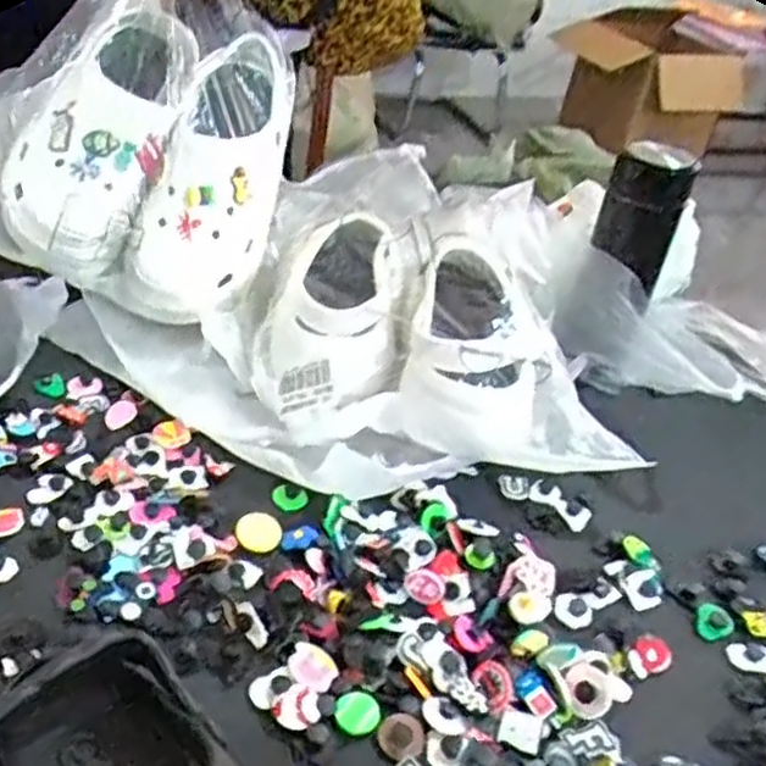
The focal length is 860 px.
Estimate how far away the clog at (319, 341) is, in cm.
69.2
